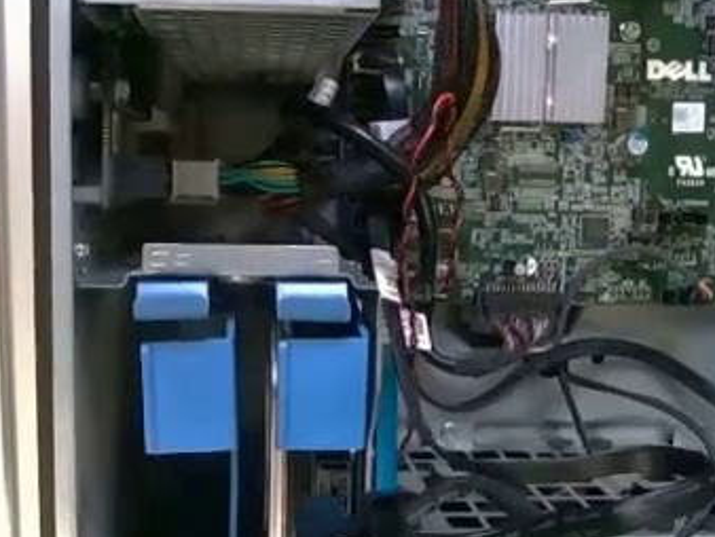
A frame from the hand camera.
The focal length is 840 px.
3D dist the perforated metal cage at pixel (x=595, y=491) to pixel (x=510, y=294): 8 cm.
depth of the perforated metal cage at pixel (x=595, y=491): 31 cm.
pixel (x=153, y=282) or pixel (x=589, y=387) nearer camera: Pixel (x=153, y=282).
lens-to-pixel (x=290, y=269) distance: 19 cm.
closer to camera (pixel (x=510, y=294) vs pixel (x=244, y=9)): Pixel (x=244, y=9).
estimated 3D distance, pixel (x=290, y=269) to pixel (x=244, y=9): 6 cm.
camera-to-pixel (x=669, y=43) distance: 34 cm.
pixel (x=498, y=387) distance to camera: 35 cm.
